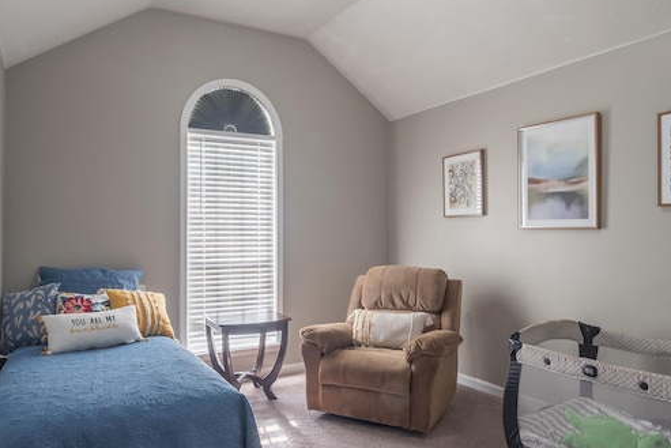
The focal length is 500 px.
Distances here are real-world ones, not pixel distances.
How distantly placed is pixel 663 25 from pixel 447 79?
157 centimetres

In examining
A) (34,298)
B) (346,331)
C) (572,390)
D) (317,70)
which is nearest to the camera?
(572,390)

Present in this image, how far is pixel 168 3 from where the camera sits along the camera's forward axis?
3942mm

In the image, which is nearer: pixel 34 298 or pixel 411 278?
pixel 34 298

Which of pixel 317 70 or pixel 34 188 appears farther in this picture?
pixel 317 70

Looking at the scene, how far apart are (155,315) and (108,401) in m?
1.38

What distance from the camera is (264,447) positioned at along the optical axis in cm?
304

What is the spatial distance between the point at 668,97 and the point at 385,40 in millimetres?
2072

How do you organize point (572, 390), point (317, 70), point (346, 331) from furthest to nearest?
point (317, 70)
point (346, 331)
point (572, 390)

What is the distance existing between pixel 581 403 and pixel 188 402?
6.31 feet

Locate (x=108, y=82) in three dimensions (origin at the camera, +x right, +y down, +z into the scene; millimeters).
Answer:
(-1786, -1111, 3816)

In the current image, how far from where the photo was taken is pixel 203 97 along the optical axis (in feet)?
14.1

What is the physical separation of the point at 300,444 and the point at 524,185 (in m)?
2.45

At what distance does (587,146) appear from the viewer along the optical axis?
346 centimetres

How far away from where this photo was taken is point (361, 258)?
5.00m

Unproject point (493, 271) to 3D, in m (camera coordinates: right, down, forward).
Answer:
(1.26, 0.38, 4.10)

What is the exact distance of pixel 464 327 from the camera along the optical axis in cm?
432

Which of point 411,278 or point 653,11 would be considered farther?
point 411,278

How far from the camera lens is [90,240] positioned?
12.1 ft

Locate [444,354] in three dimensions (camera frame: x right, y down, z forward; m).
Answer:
(0.72, 0.87, 3.35)

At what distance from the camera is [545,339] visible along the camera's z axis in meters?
3.06

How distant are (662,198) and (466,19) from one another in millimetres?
1739

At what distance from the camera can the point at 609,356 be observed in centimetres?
325
